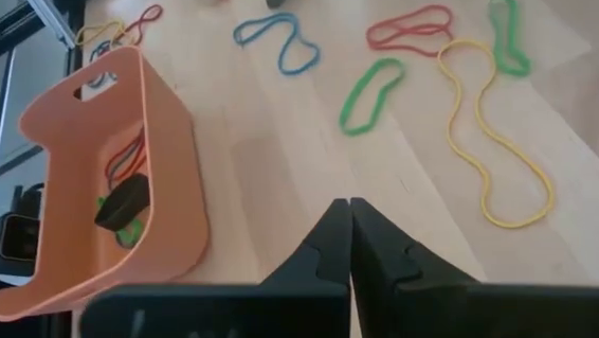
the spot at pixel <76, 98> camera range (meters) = 0.335
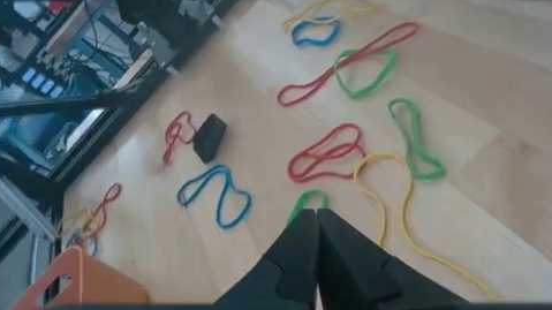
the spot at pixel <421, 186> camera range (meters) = 0.250
